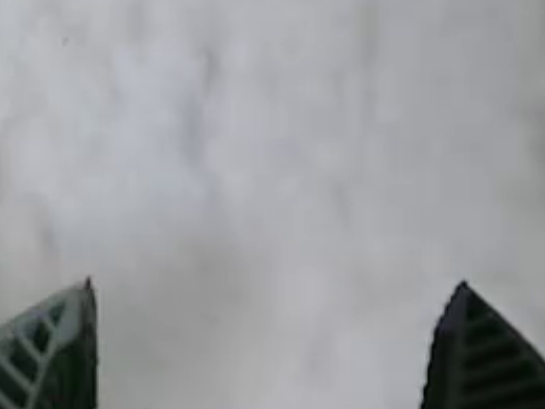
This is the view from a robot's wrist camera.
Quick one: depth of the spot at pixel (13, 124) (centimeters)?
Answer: 18.6 centimeters.
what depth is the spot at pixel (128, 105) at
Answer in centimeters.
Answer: 18.5 centimeters.
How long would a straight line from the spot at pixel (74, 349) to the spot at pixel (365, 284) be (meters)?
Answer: 0.074 meters.
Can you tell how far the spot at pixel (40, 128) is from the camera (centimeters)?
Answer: 18.5 centimeters.
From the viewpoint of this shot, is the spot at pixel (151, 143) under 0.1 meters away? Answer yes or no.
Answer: No.
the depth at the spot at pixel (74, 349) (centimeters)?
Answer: 11.2 centimeters.
